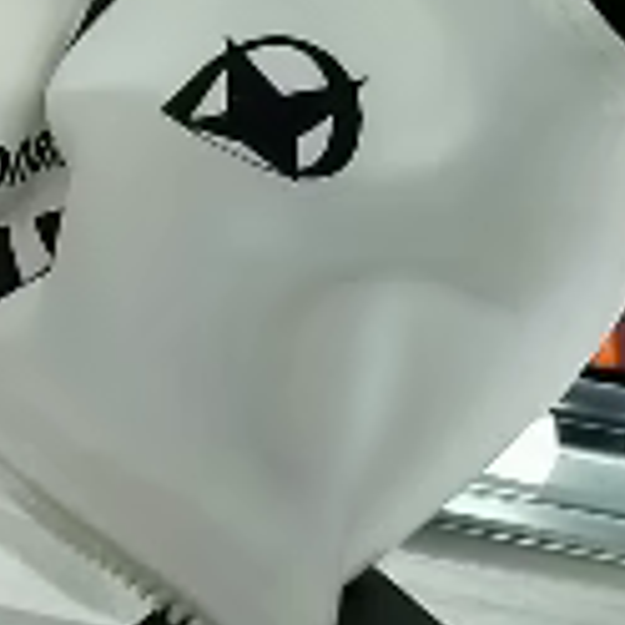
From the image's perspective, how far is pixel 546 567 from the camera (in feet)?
1.221

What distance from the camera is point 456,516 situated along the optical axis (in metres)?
0.370

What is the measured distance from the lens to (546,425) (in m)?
0.351

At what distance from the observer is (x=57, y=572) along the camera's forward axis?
16.17 inches

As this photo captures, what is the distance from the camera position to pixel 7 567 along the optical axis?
41.4 centimetres

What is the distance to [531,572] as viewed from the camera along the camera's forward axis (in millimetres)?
374

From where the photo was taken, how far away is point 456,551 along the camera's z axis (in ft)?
1.233

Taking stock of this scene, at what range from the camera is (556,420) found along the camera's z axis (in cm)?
35.0
